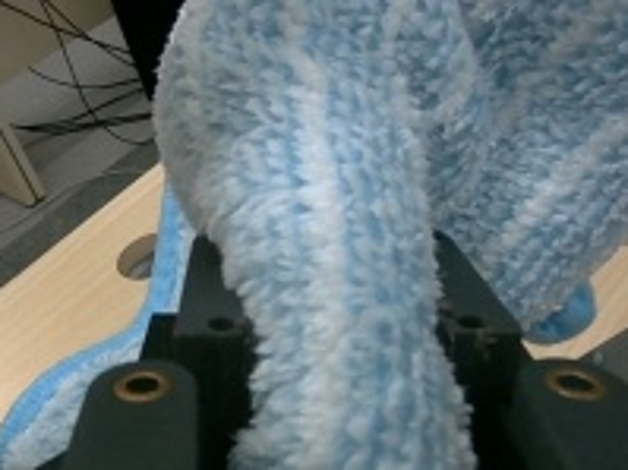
- How much distance separates the camera from the surface at <143, 127> in m? Roughly is fine.
= 2.0
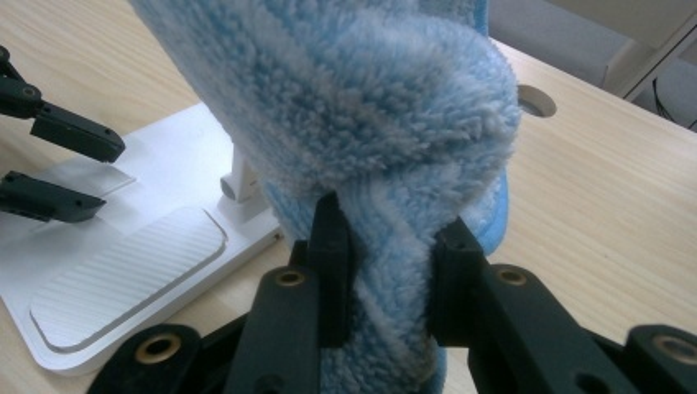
- How much distance separates the camera from the surface at <119, 36> in m? Roughly is fine.
= 0.3
